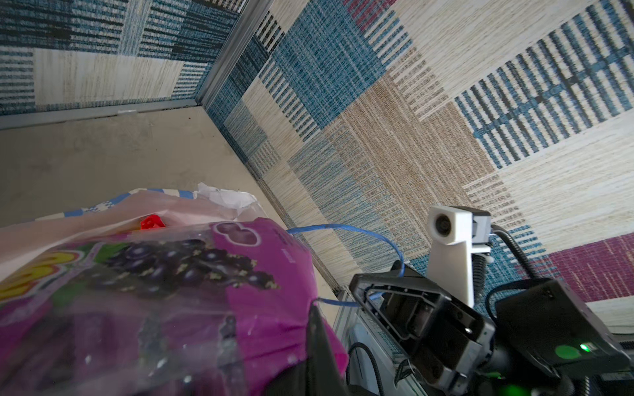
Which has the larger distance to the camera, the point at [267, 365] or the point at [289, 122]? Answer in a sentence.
I think the point at [289, 122].
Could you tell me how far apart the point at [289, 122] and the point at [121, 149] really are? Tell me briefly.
Close to 37.7 centimetres.
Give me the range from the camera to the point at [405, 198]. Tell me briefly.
Somewhere near 54.0 centimetres.
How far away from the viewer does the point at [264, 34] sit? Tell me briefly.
Close to 54.5 centimetres.
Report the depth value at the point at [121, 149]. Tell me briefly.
Approximately 44.6 centimetres.
